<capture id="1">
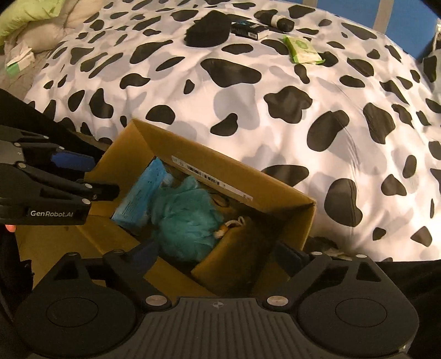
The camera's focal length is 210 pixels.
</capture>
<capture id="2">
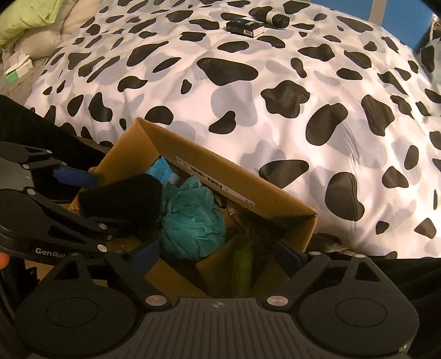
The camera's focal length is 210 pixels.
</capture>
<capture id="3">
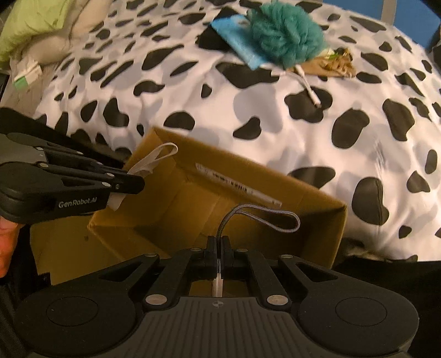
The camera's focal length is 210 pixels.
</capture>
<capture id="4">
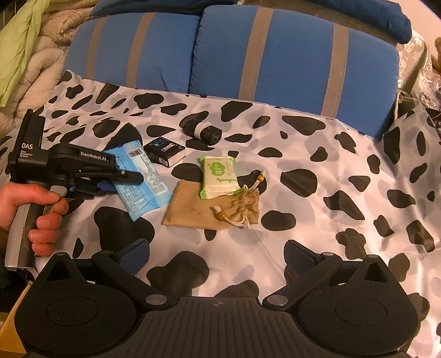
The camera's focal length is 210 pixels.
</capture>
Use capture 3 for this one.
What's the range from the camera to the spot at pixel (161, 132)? 25.9 centimeters
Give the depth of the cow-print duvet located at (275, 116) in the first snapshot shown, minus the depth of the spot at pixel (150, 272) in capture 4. 3.8 centimeters
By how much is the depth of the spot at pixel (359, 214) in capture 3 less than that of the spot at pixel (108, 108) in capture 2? 10.1 centimeters
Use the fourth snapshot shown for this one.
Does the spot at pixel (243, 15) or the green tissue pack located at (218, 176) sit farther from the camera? The spot at pixel (243, 15)
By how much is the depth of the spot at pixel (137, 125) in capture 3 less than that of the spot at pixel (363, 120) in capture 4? 8.1 centimeters
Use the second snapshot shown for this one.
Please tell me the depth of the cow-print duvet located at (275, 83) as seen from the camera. 27.6 centimeters
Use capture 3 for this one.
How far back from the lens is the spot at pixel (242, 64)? 30.2 centimeters
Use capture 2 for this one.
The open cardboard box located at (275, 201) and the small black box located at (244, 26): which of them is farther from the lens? The small black box
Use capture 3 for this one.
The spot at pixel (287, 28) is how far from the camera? 21.7 centimeters
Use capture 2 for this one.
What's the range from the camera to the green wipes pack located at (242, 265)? 26.9 centimeters
